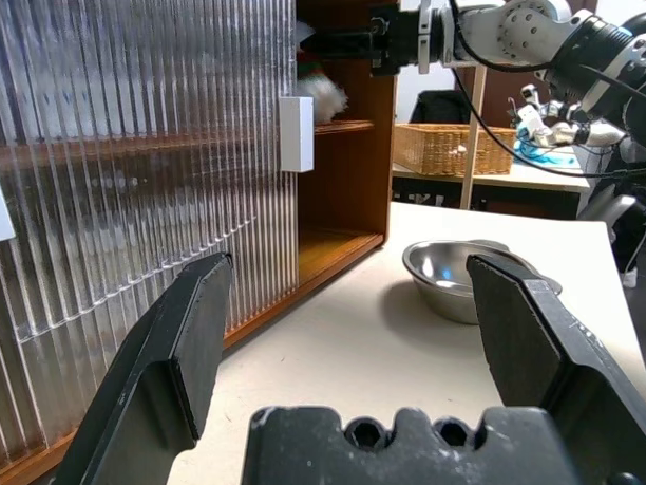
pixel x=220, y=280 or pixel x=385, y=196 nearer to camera Pixel x=220, y=280
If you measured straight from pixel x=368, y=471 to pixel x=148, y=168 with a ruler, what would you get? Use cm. Roughly 23.2 cm
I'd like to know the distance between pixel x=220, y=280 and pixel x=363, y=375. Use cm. Roughly 23.8 cm
